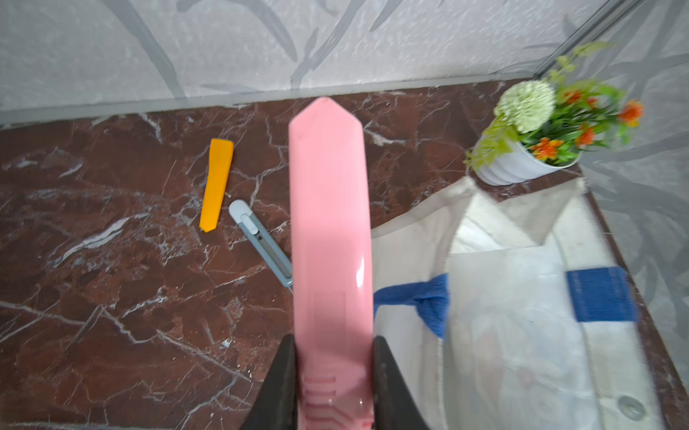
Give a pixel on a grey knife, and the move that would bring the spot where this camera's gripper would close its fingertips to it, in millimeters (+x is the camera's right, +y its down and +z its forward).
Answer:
(260, 241), offset (-124, -11, 268)

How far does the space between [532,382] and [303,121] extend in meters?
0.29

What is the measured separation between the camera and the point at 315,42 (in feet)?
1.31

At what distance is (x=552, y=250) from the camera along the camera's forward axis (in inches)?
8.64

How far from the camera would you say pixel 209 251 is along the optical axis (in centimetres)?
35.7

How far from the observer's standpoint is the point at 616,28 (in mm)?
474

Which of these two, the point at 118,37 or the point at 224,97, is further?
the point at 224,97

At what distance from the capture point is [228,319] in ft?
1.11

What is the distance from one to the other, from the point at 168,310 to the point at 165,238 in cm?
9.5

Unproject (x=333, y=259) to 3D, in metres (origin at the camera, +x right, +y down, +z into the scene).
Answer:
(-0.003, 0.014, 0.080)

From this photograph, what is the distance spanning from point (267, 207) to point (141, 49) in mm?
274

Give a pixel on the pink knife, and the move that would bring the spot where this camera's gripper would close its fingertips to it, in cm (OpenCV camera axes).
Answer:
(328, 223), offset (-0.5, -4.8, -1.5)

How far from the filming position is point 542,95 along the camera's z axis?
0.32 m

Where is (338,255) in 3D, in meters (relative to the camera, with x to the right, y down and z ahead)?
(-0.002, 0.013, 0.080)

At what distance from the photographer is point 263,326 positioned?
34.2cm

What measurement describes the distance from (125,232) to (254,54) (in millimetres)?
321

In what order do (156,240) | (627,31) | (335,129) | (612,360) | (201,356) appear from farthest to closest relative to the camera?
(627,31), (156,240), (201,356), (612,360), (335,129)

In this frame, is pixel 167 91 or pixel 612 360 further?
pixel 167 91

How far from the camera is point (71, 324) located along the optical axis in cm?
30.8
